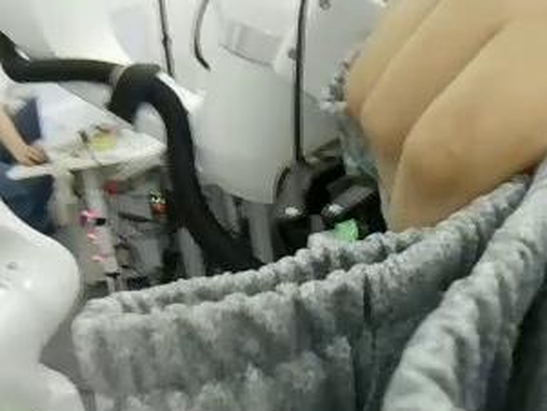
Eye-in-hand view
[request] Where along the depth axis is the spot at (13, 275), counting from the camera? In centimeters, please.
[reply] I'd estimate 67.9 centimeters.
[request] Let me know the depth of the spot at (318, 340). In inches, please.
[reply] I'd say 3.5 inches.
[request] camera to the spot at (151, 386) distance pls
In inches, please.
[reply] The camera is 3.4 inches from the spot at (151, 386).
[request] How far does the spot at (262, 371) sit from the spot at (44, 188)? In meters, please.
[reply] They're about 2.705 meters apart.
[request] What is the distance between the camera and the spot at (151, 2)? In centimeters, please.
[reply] The camera is 246.6 centimeters from the spot at (151, 2).
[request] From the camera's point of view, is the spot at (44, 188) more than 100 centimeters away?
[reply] Yes.
